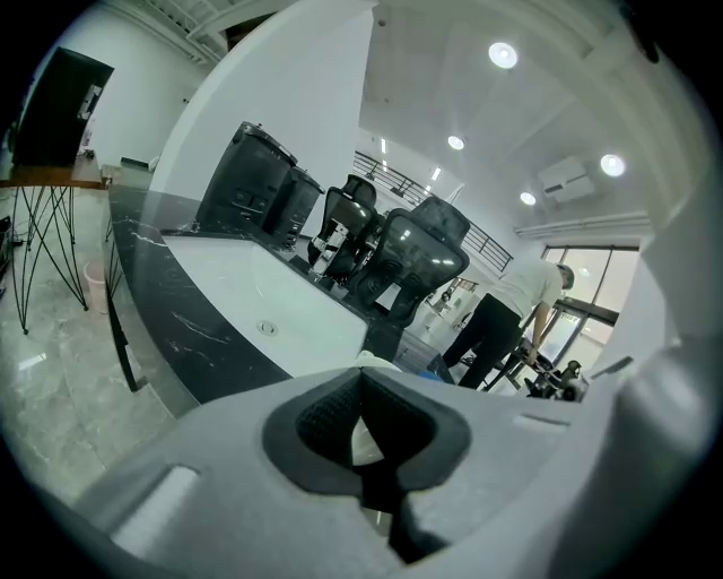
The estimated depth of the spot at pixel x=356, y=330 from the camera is 373 mm.
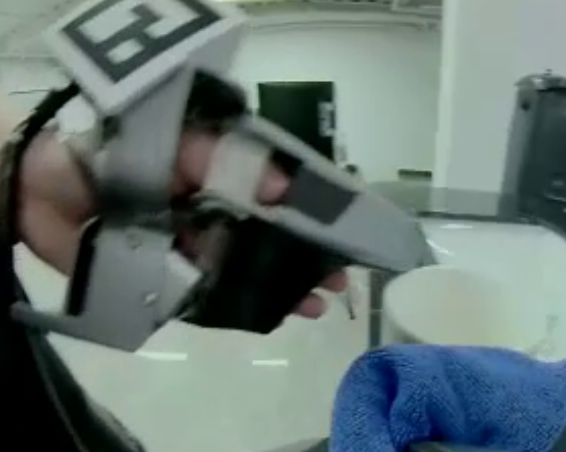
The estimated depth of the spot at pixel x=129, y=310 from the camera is 113 mm.
